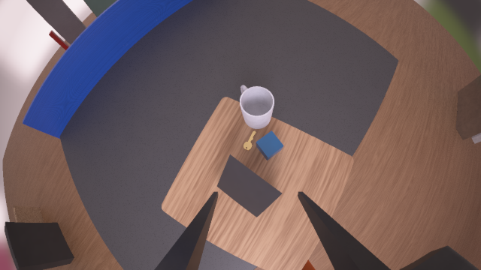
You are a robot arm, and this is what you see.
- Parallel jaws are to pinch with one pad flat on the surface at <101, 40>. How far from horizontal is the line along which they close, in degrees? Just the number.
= 0
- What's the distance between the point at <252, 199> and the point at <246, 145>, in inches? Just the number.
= 5
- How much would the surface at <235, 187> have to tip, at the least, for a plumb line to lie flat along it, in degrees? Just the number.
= 38
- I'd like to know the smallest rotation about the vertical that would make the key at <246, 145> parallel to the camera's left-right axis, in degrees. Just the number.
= 63
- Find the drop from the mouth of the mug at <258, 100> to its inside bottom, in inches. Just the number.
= 3
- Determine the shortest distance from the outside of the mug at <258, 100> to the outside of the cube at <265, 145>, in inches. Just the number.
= 1
